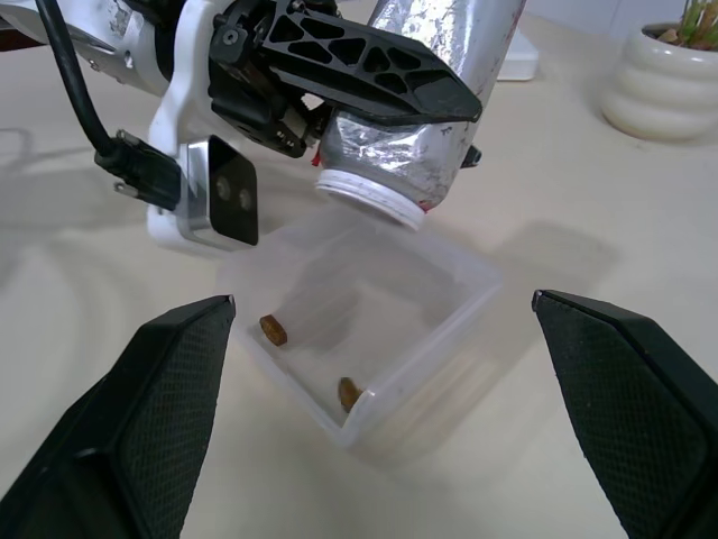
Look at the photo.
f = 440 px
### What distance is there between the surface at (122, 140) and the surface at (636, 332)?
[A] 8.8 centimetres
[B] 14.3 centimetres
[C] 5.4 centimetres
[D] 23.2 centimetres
B

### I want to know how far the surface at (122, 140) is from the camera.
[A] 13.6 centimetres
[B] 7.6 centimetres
A

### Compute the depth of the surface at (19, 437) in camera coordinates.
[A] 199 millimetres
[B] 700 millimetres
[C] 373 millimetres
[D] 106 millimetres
A

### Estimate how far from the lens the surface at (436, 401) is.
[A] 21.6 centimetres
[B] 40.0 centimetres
A

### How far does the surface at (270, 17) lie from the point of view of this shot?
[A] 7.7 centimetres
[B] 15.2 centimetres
B

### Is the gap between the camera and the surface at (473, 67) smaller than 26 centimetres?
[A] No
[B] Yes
B

